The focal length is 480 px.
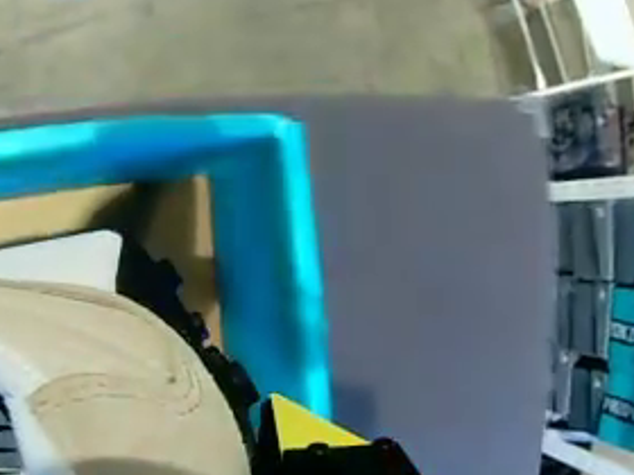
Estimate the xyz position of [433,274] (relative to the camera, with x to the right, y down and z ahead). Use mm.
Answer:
(91, 29, 364)

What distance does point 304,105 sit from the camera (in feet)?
1.04

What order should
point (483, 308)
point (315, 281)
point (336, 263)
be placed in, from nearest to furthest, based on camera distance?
point (315, 281)
point (336, 263)
point (483, 308)

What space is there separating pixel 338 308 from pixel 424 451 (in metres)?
0.16

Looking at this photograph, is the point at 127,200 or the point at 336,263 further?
the point at 336,263

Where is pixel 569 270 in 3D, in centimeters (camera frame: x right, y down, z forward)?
(74.3, 9.8, 125.4)

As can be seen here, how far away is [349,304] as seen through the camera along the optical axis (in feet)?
1.10

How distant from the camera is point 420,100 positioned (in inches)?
14.06

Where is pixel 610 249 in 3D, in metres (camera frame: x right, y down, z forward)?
(0.796, 0.038, 1.109)

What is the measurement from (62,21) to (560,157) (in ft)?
4.68

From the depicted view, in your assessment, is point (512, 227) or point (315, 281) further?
point (512, 227)

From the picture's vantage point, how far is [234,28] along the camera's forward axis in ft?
3.54

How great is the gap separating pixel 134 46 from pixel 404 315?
0.94m

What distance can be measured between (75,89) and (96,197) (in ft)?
2.78

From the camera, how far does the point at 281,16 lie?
1.13 metres

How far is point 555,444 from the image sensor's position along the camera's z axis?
1254mm

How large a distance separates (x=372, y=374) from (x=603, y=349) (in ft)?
3.69

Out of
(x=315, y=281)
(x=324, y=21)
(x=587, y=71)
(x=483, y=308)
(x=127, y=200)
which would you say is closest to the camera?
(x=315, y=281)

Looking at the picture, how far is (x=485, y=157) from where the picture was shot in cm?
38.5

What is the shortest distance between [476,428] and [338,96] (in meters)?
0.31

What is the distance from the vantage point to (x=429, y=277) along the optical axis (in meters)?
0.36

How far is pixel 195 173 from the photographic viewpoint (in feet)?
0.88
